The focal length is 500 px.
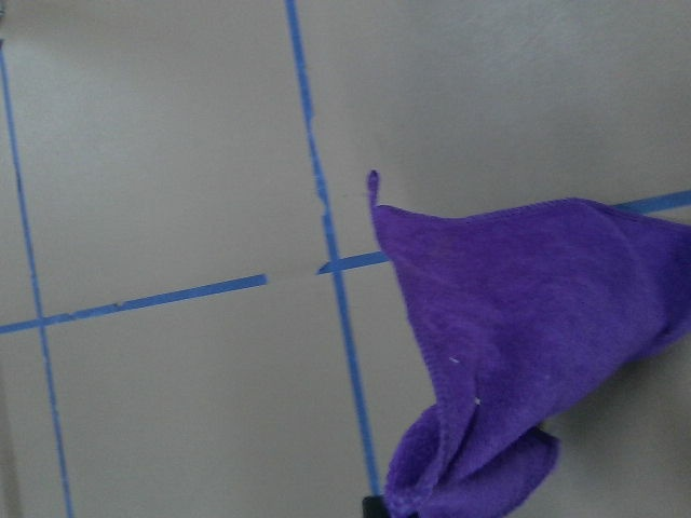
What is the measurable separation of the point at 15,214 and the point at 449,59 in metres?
0.542

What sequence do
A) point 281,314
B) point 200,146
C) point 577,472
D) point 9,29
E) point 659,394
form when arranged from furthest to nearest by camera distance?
point 9,29
point 200,146
point 281,314
point 577,472
point 659,394

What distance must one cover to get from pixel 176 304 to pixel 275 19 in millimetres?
290

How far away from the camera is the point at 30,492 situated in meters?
0.610

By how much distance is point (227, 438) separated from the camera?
0.484 m

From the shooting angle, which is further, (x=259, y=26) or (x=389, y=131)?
(x=259, y=26)

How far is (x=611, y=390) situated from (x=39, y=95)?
2.165ft

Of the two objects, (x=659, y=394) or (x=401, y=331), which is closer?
(x=659, y=394)

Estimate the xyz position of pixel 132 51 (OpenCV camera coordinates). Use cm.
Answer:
(-22.6, -21.7, 52.4)

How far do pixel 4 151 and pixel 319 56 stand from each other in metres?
0.439

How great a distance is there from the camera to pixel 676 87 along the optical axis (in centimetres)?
32.7

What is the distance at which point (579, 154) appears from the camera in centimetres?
35.2

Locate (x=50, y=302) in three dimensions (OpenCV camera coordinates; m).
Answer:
(-0.349, 0.053, 0.586)

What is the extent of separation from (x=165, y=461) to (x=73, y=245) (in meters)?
0.261

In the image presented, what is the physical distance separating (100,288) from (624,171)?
0.516m

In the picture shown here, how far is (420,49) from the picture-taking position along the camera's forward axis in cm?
39.7

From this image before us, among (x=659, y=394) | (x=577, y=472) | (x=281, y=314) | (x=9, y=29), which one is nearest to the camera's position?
(x=659, y=394)

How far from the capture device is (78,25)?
0.557 meters

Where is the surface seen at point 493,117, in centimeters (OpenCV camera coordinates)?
(11.0, -10.6, 37.5)

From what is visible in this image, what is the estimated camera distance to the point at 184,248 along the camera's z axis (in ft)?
1.645

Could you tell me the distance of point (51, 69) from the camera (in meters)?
0.577

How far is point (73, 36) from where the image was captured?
1.835ft

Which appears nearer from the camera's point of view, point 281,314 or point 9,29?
point 281,314
